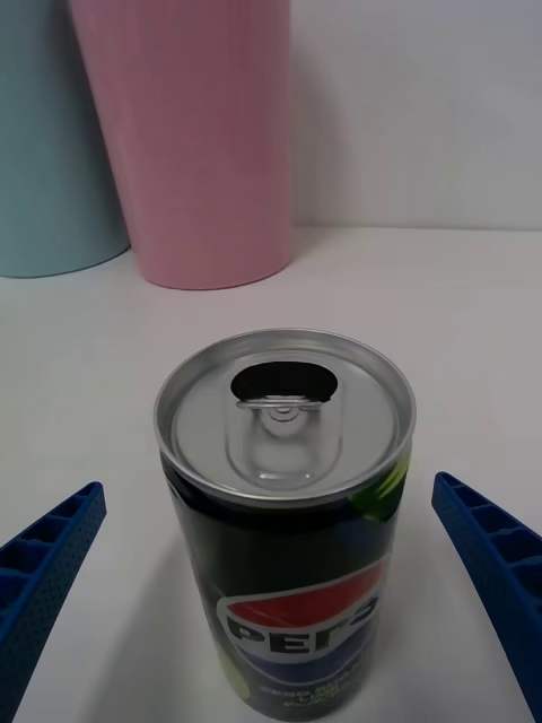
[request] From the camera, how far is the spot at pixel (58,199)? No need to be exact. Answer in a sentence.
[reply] I'd estimate 39 cm.
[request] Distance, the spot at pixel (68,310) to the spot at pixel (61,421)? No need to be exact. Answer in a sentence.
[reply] It's about 15 cm.
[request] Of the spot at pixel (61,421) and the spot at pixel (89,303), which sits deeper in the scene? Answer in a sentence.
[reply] I think the spot at pixel (89,303).
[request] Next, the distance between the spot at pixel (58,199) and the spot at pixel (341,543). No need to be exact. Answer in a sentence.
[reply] The distance is about 41 cm.
